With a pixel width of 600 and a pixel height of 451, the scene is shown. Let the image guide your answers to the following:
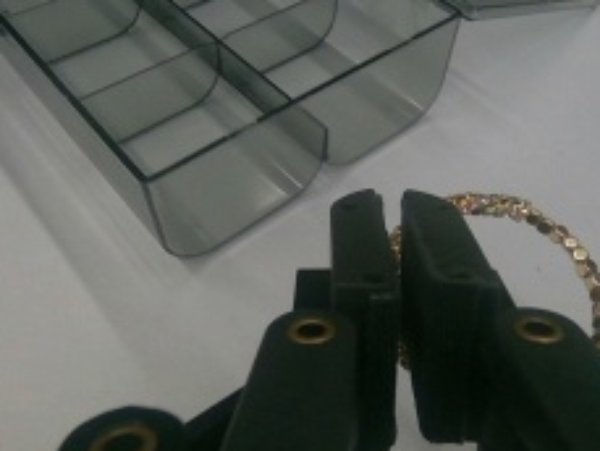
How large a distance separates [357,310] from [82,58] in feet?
0.69

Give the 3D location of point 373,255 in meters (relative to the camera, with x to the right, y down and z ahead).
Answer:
(0.010, 0.004, 0.078)

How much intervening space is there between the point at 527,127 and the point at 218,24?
14.3 cm

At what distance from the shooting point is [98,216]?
0.634ft

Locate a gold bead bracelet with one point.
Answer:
(559, 247)

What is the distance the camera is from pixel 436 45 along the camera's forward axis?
19.1cm

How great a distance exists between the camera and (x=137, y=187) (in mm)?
151

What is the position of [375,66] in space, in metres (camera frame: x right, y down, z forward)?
(0.024, -0.050, 0.175)

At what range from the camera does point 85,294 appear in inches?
6.90

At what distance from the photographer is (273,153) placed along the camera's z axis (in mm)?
171

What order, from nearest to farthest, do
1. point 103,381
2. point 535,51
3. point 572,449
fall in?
point 572,449 → point 103,381 → point 535,51

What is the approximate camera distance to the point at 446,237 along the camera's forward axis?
0.08m

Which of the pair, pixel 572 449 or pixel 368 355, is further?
pixel 368 355

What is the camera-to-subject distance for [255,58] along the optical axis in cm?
22.8

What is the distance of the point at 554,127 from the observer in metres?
0.22

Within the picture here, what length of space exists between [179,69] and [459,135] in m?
0.11

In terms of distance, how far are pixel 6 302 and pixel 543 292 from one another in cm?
16.4

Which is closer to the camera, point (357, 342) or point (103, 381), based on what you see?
point (357, 342)
